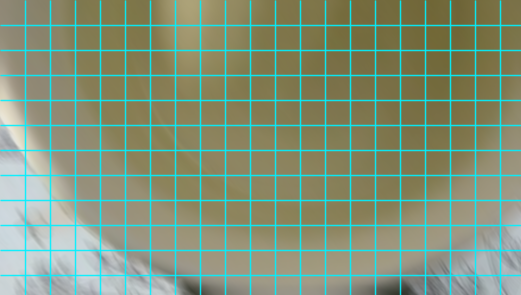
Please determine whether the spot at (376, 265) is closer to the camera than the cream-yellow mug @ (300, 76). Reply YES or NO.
YES

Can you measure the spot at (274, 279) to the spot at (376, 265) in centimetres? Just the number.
1.6

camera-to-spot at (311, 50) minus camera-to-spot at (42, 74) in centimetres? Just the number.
5.5

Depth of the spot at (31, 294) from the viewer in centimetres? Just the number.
19.5

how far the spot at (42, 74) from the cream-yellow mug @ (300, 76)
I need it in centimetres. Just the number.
6.8

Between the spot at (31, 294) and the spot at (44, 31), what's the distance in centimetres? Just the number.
14.1

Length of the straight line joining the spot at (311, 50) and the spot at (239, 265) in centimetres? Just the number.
7.1

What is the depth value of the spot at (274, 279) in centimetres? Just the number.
8.1

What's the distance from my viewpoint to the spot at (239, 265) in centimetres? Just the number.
8.2

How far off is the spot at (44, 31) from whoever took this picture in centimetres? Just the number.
8.3

